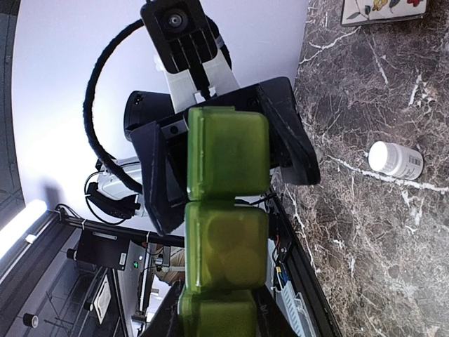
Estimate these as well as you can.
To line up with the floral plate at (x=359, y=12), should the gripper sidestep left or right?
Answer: right
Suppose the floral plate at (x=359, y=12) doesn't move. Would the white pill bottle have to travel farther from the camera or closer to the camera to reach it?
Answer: farther
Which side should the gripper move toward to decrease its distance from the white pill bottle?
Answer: right
